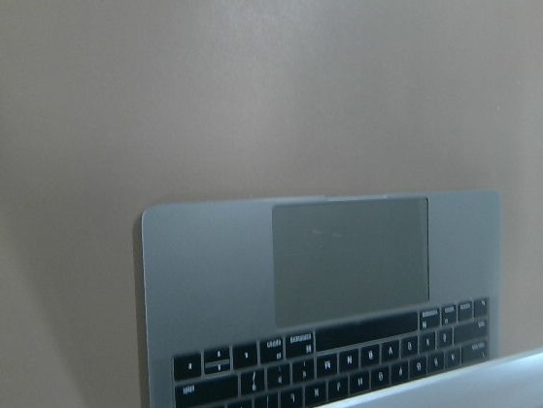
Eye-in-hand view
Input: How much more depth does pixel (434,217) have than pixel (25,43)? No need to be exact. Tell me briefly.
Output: Seen from the camera, pixel (434,217) lies further off than pixel (25,43) by about 11 cm.
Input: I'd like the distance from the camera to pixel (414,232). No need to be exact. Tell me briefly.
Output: From the lens, pixel (414,232) is about 35 cm away.
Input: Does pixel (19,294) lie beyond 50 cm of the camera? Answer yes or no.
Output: no
